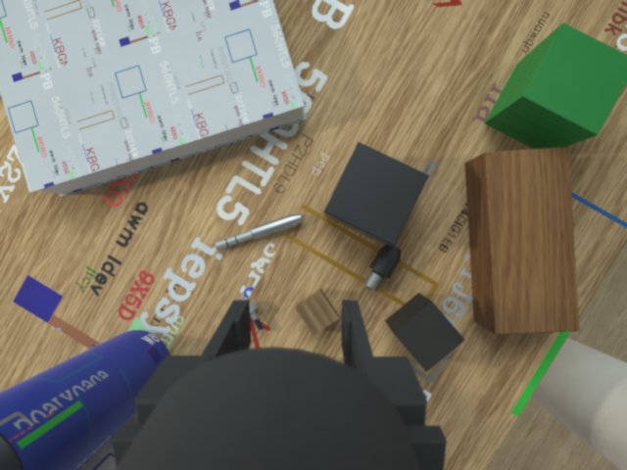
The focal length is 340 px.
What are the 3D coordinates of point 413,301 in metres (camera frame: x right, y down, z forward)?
(0.073, 0.048, 0.247)

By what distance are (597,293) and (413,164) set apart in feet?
3.045

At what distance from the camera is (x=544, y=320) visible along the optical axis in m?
0.218

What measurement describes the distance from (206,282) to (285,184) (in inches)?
3.83

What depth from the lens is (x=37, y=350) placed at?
267 millimetres

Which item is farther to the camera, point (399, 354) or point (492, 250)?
point (399, 354)

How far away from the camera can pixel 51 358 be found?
0.875ft

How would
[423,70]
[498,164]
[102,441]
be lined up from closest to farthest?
[102,441] < [498,164] < [423,70]

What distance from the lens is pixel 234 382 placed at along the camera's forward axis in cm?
6.7

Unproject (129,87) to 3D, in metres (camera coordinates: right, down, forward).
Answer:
(-0.127, -0.102, 0.235)

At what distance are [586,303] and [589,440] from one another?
0.166 m

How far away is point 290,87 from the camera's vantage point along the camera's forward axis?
0.756 feet

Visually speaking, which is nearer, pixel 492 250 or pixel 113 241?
pixel 492 250

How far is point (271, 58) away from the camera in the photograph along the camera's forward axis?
231 mm

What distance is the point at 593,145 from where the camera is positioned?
0.250m

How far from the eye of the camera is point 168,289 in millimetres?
263

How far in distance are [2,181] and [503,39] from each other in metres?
0.401
